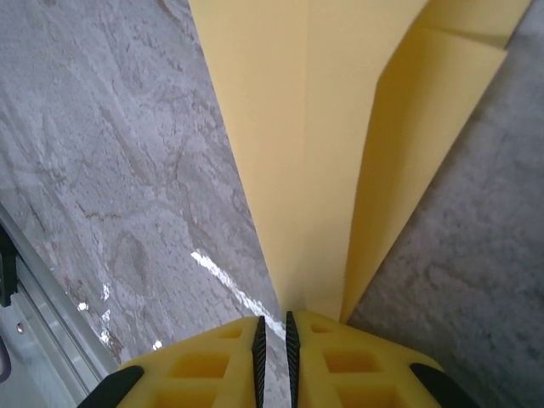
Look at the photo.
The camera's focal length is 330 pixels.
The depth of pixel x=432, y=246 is 7 cm.
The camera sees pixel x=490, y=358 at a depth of 7 cm.
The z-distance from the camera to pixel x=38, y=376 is 30 cm.
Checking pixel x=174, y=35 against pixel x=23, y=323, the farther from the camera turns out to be pixel x=23, y=323.
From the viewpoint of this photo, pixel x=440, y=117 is 6 cm away.
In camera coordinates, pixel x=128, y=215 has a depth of 15 cm.
